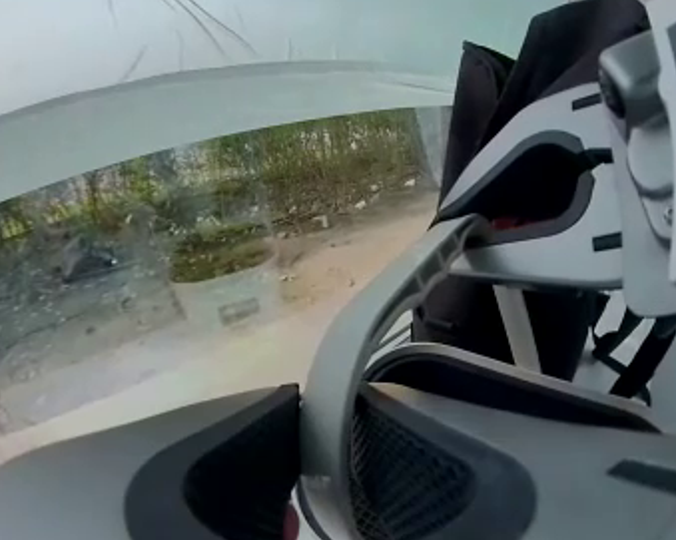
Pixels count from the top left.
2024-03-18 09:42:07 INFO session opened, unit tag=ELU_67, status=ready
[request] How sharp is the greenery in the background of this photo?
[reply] Somewhat soft and blurry
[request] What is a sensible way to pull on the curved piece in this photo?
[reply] Grip firmly, pull steadily without twisting
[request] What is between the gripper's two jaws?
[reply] A curved, light grey handle-like bar
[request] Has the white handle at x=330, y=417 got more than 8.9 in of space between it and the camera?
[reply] No.
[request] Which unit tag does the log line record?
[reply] The log line records the unit tag ELU_67.
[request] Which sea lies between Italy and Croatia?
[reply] The Adriatic Sea lies between Italy and Croatia.
